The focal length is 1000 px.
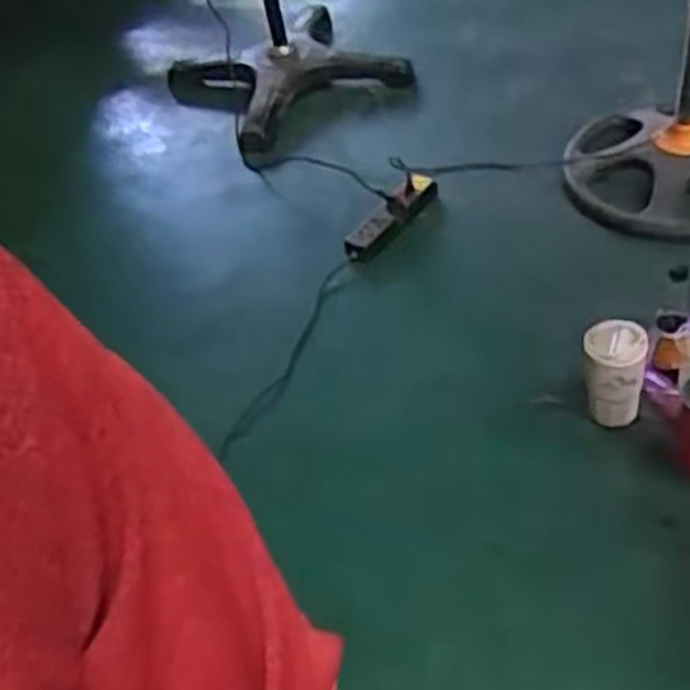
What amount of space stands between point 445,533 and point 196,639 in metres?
1.293

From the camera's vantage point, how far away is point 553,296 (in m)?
1.821

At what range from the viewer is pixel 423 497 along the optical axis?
5.286 ft

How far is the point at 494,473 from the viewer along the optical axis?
160.5 centimetres

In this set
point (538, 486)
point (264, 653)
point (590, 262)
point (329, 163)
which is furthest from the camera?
point (329, 163)

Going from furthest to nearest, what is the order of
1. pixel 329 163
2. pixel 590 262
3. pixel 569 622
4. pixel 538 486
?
pixel 329 163 > pixel 590 262 > pixel 538 486 > pixel 569 622

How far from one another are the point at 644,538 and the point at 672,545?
42 mm

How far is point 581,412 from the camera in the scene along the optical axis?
1639 millimetres

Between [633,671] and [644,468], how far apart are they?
35.7 centimetres

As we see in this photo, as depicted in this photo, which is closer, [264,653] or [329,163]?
[264,653]

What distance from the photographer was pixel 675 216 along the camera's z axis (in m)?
1.956

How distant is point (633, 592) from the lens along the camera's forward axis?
1.373 m

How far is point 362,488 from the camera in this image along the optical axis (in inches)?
65.49

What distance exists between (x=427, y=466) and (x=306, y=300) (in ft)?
1.616

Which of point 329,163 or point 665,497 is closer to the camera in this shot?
point 665,497

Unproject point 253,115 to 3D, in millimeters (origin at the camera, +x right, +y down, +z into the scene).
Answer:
(-215, -546, 2462)

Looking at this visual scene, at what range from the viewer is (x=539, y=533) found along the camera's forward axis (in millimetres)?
1492

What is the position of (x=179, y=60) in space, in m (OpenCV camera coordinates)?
(-0.445, -0.771, 2.832)

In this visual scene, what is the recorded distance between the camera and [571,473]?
1.556 metres

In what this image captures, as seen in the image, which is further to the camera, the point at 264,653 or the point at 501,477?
the point at 501,477

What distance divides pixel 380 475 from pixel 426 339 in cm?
29.5

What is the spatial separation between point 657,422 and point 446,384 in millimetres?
372

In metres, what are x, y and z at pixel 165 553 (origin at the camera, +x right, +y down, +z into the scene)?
(-0.045, 0.053, 0.255)
